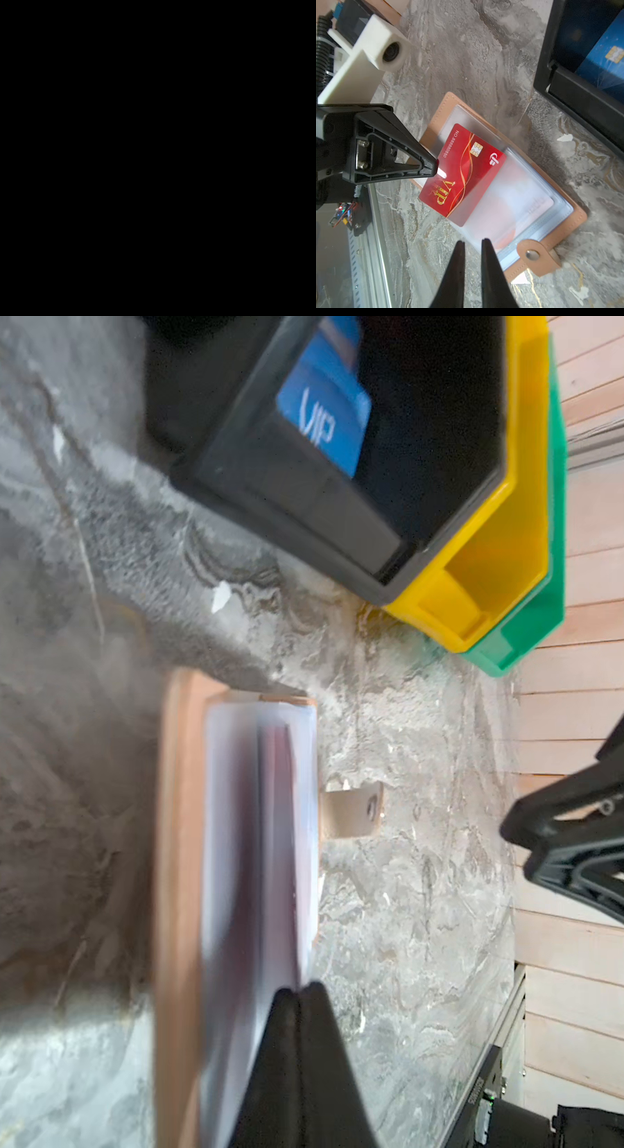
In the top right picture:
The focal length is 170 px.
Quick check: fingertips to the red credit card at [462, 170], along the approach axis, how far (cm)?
Around 7.4cm forward.
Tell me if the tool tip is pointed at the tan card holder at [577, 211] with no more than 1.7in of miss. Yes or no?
No.
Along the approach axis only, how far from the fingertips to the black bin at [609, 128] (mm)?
Estimated 43mm.
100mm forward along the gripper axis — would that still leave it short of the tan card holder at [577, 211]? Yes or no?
No.
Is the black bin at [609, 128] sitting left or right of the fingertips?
Should be right.
